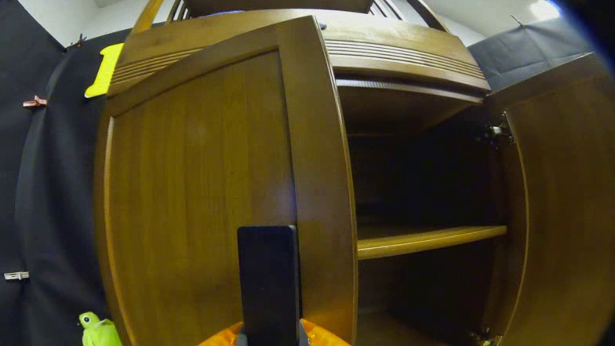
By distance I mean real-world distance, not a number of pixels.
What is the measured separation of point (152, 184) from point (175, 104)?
89 mm

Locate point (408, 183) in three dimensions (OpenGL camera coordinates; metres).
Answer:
(0.265, -0.025, -0.621)

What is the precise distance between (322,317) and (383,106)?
0.358 metres

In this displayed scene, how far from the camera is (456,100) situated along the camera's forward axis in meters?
0.324

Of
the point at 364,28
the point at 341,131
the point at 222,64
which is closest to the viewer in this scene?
the point at 341,131

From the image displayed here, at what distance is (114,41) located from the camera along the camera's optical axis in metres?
0.701

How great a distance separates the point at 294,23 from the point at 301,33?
2.0cm

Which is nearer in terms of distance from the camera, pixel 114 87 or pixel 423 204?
pixel 114 87

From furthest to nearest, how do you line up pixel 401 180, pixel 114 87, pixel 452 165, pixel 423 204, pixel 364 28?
pixel 401 180
pixel 423 204
pixel 452 165
pixel 364 28
pixel 114 87

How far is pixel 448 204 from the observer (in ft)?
1.435

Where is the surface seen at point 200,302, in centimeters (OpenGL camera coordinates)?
(-8.5, -11.9, -16.4)

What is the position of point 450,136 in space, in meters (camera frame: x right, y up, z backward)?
(0.273, 0.087, -0.418)

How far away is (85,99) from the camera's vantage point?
2.007ft

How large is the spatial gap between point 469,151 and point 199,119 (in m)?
0.405

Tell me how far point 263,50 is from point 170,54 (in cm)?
17.0

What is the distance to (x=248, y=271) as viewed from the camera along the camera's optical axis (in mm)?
114

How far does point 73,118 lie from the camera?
1.915ft

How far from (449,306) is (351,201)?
0.445m

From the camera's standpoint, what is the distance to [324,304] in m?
0.142

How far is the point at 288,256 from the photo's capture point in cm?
11.6

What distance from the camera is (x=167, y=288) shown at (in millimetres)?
175

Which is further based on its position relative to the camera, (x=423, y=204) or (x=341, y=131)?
(x=423, y=204)

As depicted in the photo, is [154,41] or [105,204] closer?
[105,204]
